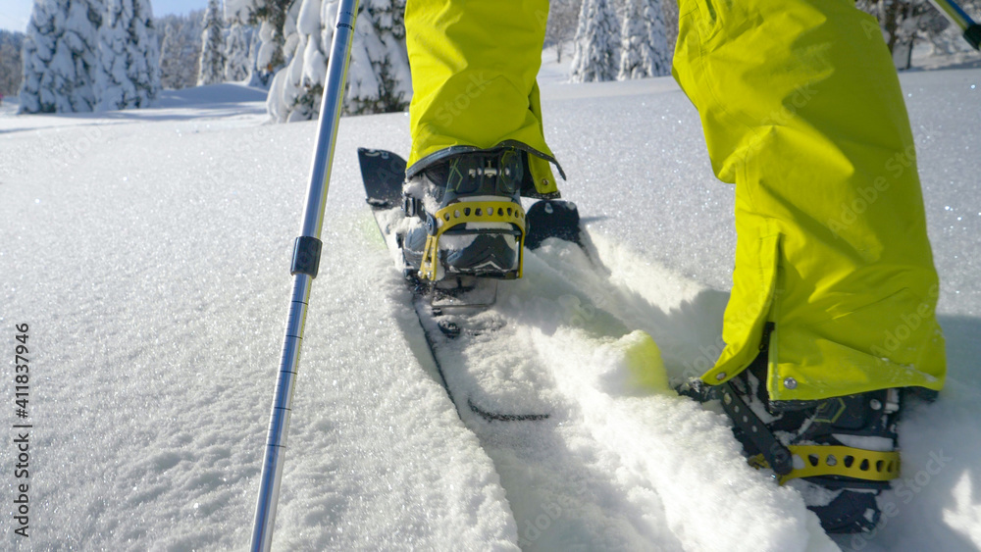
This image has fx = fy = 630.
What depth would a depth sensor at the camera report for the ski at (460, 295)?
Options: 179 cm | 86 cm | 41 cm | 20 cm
86 cm
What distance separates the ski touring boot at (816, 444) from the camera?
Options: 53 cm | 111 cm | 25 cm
53 cm
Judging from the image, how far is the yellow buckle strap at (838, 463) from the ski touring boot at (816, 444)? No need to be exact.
2 cm
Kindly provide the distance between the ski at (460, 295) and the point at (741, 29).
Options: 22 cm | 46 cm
46 cm
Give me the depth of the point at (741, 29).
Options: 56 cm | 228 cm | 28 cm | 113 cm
56 cm
